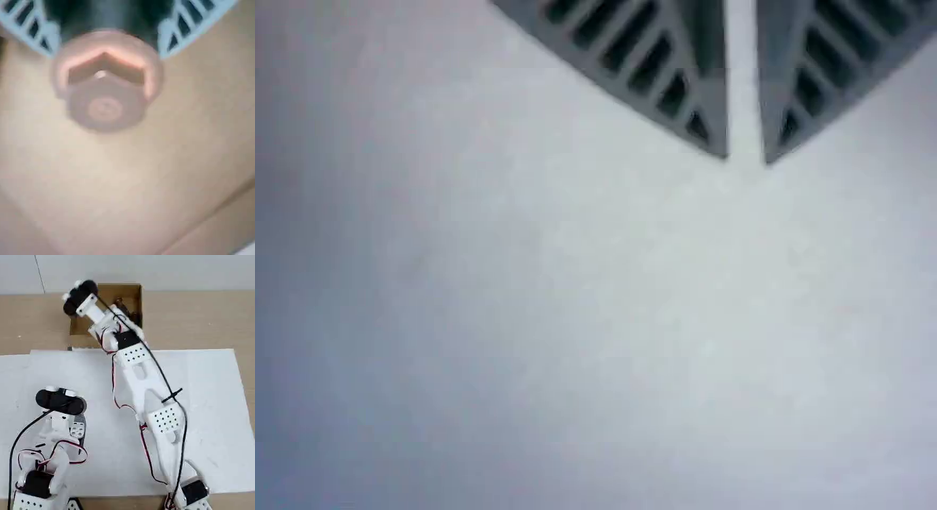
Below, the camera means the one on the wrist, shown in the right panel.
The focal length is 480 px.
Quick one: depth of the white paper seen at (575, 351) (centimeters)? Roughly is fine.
approx. 17 centimeters
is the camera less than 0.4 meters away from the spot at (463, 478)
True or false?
true
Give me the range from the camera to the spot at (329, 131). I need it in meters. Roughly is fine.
approx. 0.20 meters
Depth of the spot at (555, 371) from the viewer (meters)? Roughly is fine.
approx. 0.17 meters
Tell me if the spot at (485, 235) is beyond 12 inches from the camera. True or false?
false
